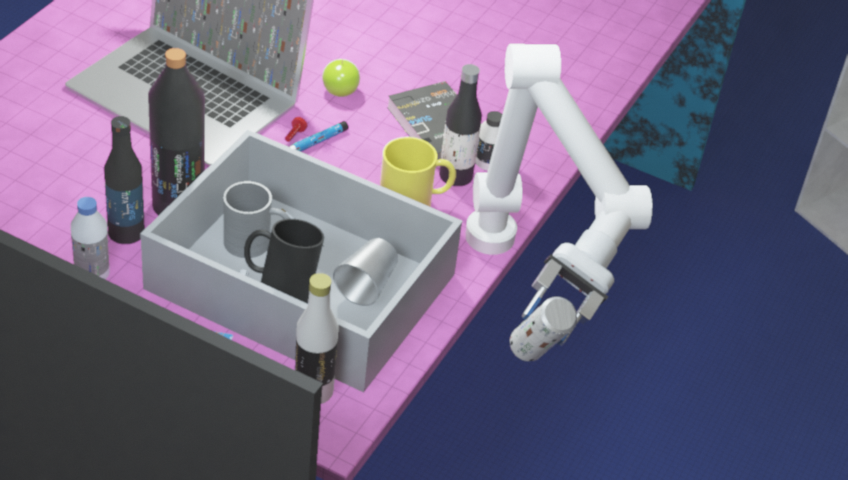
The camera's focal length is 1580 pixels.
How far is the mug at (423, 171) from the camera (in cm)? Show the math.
Actual size ≈ 12.7 cm
Edge pixels: (383, 155), (452, 184)
Size in the image = √((452 - 383)² + (184 - 155)²) = 75 px
Distance from the camera = focal length × actual size / size in the image = 1580 × 12.7 / 75 = 267.5 cm
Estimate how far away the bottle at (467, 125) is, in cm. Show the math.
Actual size ≈ 5.7 cm
Edge pixels: (446, 122), (480, 127)
Size in the image = √((480 - 446)² + (127 - 122)²) = 34 px
Distance from the camera = focal length × actual size / size in the image = 1580 × 5.7 / 34 = 264.9 cm
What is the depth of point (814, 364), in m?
3.558
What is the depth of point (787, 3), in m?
4.608
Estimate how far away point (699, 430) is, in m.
3.385
